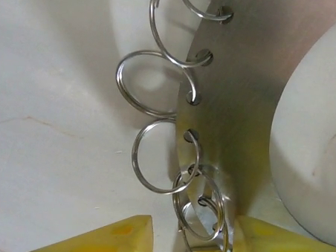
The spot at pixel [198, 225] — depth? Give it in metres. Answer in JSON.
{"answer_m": 0.103}
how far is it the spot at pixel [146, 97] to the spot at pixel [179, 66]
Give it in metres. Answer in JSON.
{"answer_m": 0.016}
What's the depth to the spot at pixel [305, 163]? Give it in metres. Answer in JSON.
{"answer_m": 0.087}
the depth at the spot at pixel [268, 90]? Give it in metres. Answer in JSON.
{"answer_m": 0.079}
